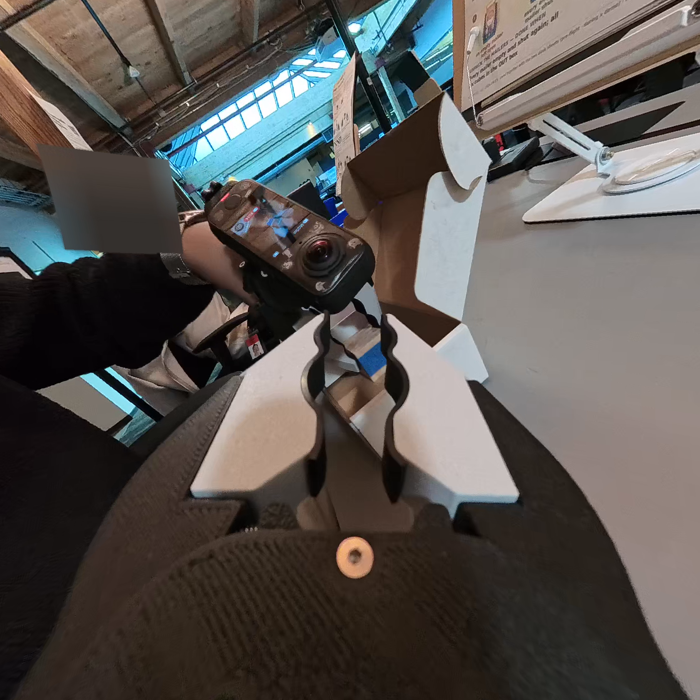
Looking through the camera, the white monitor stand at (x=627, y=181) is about 32 cm away.
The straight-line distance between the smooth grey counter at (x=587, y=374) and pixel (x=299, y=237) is 20 cm.
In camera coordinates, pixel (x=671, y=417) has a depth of 15 cm.
